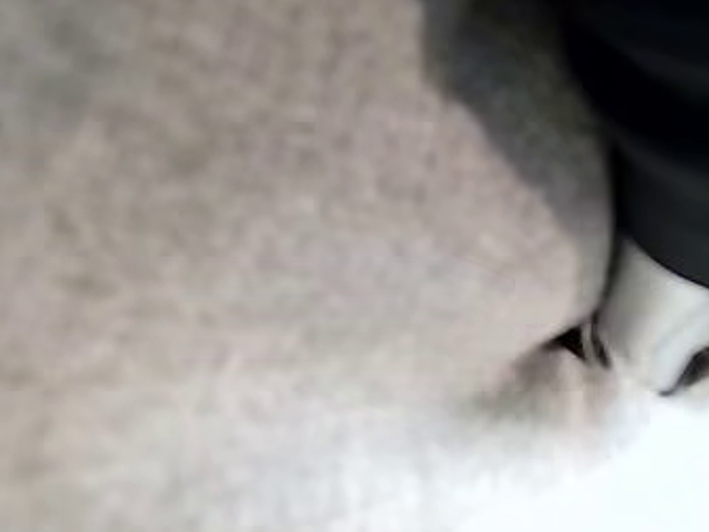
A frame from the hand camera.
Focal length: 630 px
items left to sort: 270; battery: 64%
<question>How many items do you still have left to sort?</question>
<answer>270 items</answer>
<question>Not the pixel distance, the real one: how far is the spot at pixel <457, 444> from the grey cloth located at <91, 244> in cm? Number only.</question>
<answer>4.6</answer>
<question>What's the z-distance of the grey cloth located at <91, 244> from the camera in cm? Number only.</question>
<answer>5.8</answer>
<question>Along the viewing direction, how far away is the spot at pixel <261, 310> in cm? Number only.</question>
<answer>6.5</answer>
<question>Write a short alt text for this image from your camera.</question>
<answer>Blurry close-up of a pale greyish-beige surface beside a dark rounded shape.</answer>
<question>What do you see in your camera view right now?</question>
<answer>I see a blurry close-up of a pale greyish-beige, fabric-like surface, with a dark rounded shape and a lighter piece below it at the right edge and a bright white area at the bottom right.</answer>
